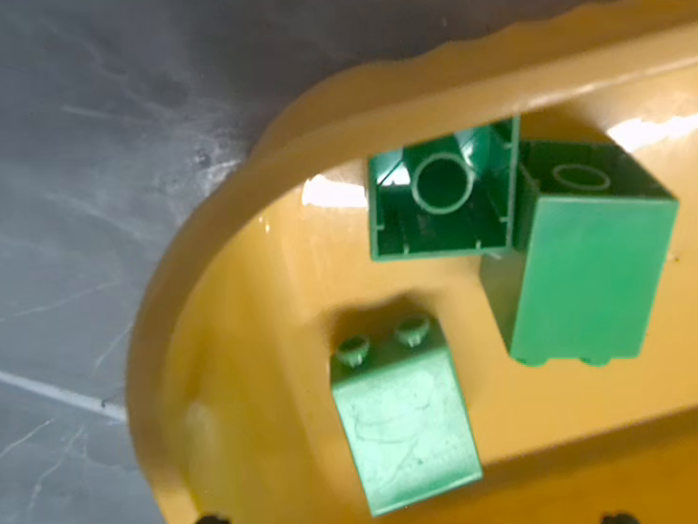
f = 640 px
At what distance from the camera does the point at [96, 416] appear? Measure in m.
0.192 metres
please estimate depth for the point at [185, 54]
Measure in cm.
14.3 centimetres
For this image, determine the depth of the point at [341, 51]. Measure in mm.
143 millimetres
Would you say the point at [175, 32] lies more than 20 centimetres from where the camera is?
nope
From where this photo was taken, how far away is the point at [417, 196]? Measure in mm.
131 millimetres
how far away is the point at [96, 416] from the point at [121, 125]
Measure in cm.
8.1 centimetres
